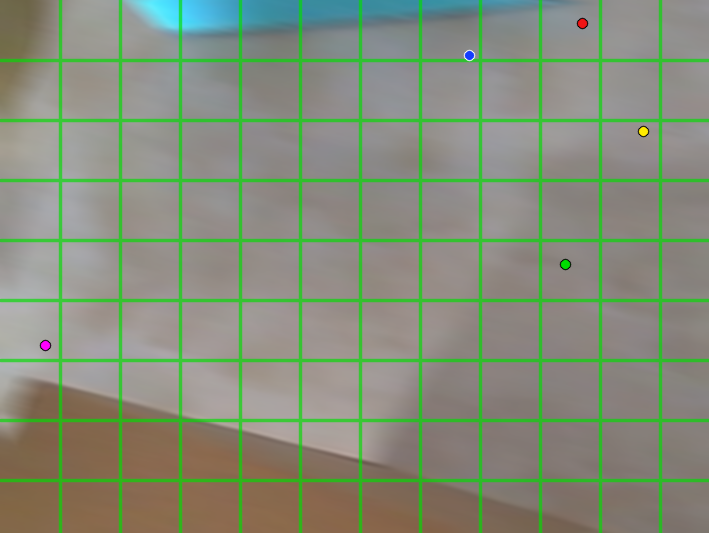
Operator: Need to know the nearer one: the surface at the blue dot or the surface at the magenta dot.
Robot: the surface at the blue dot
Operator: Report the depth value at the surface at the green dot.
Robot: about 0.325 m
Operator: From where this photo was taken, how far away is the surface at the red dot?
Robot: about 0.349 m
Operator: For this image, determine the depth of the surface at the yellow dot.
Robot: about 0.324 m
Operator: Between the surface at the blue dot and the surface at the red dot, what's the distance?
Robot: about 0.045 m
